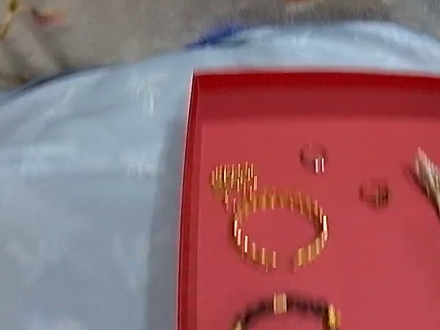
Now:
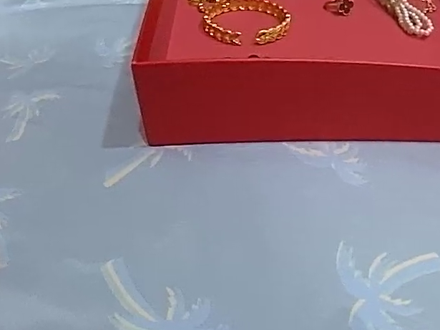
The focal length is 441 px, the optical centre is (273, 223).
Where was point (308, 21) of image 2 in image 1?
[345, 222]
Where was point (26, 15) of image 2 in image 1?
[28, 179]
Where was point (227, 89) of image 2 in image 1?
out of view
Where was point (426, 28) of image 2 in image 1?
out of view
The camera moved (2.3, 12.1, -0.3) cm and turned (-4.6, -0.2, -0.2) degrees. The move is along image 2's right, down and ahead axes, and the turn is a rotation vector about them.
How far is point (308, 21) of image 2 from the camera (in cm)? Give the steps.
In image 1: (345, 222)
Lens distortion: too large to triangulate
Depth ≈ 29.0 cm
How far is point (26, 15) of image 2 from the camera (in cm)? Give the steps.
In image 1: (28, 179)
Lens distortion: too large to triangulate
Depth ≈ 30.7 cm
